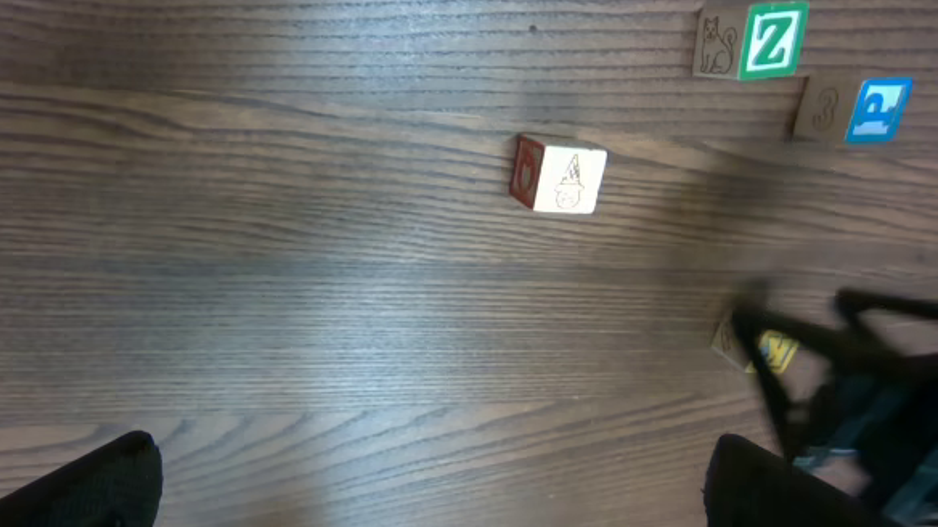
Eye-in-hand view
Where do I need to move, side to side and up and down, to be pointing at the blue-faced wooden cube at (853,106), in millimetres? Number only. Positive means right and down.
206, -37

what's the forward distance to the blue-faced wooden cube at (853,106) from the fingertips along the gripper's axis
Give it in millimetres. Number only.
189

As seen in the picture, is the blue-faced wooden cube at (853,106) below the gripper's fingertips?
no

